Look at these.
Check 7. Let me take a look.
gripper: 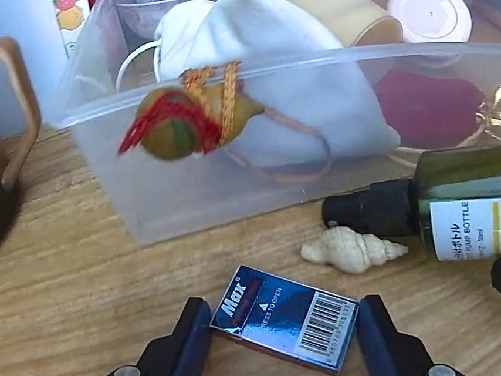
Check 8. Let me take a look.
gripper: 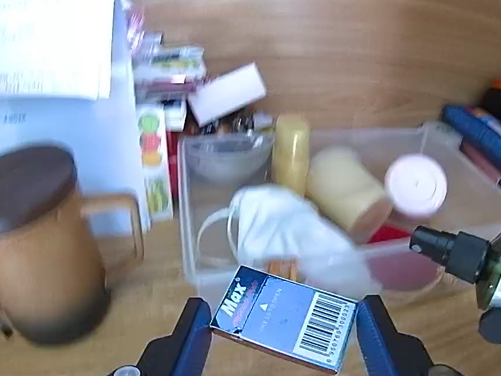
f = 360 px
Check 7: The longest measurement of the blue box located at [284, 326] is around 47 millimetres.
